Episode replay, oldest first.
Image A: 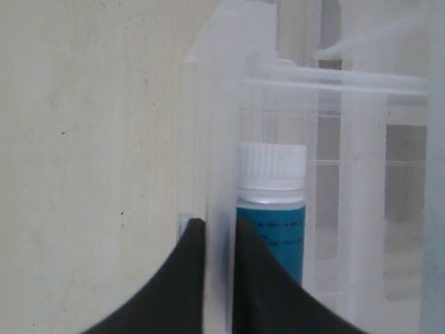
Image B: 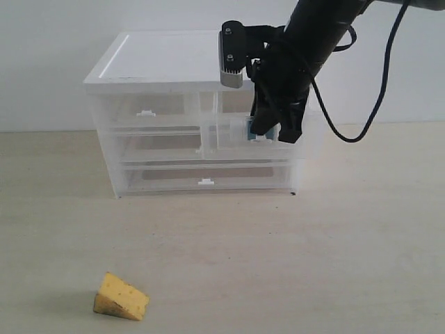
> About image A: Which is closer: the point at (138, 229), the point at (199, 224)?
point at (199, 224)
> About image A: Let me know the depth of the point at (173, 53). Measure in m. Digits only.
0.318
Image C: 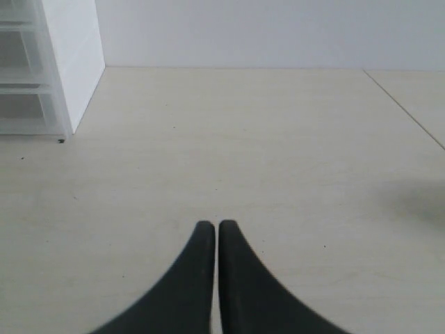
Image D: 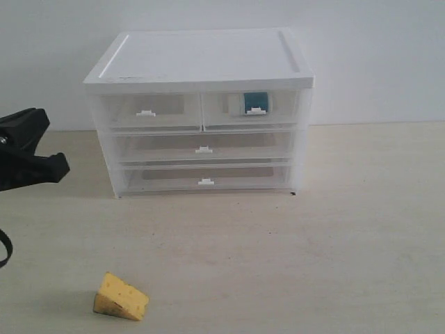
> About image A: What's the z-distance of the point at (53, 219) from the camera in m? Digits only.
0.287
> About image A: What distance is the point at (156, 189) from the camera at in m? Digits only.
0.313
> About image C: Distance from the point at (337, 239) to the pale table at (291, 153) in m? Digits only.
0.144
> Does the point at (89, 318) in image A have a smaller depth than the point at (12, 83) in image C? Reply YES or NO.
YES
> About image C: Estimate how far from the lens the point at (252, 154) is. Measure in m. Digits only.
0.447
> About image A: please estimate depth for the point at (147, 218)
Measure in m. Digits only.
0.311
